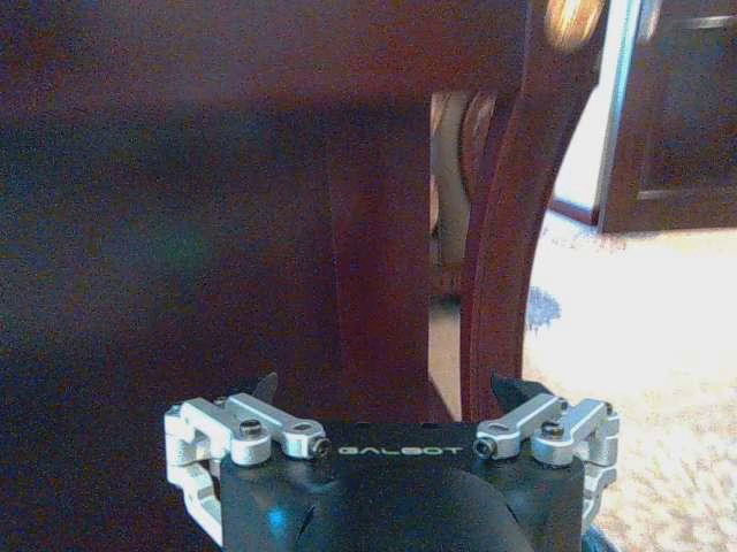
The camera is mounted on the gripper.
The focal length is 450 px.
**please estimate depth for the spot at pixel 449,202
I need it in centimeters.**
120.3 cm

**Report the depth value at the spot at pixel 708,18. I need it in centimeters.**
161.2 cm

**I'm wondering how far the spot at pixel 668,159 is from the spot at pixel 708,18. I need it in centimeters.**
49.0 cm

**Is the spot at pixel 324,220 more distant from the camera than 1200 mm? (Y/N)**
N

